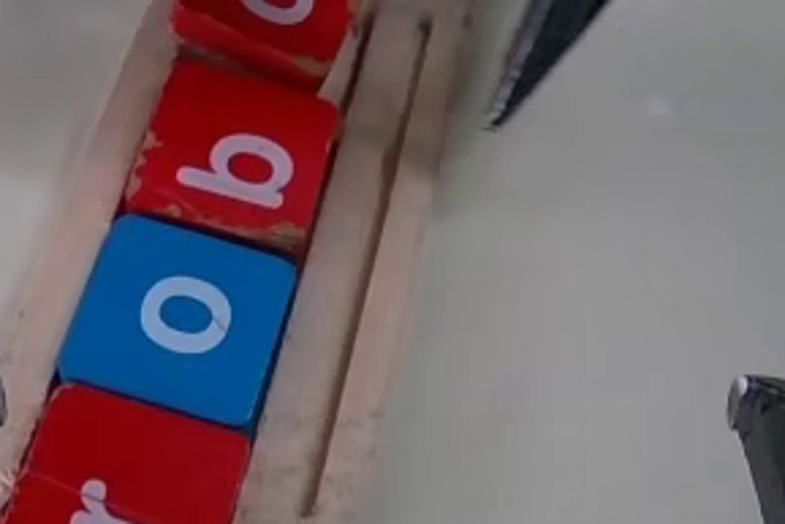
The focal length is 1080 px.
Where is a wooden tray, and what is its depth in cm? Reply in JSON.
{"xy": [362, 362], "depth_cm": 17.4}
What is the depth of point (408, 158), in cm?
19.4
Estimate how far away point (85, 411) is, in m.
0.158
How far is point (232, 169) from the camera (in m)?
0.180
